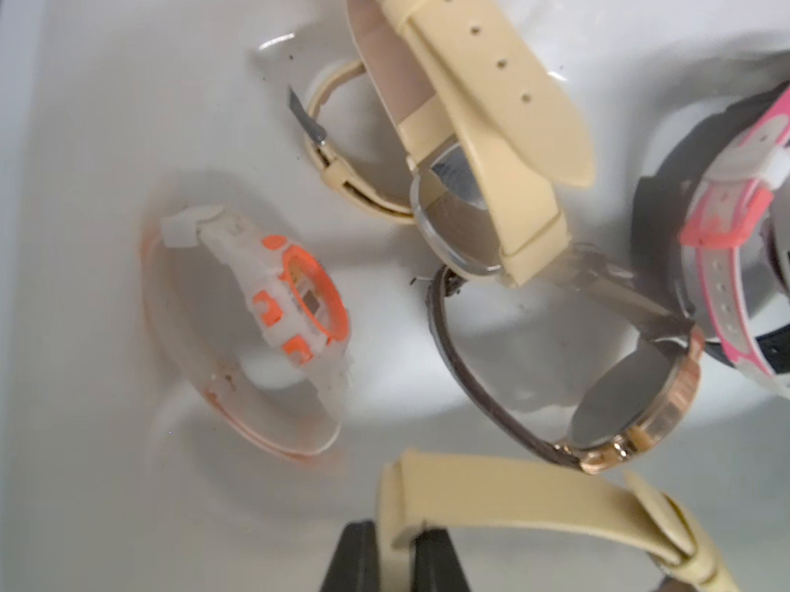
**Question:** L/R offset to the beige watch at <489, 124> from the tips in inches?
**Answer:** right: 0.6

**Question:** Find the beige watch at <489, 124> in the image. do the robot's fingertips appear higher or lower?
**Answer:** Lower

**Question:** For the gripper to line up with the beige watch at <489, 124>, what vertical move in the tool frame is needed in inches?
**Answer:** up: 2.8

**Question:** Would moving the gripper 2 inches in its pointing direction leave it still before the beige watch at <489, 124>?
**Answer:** No

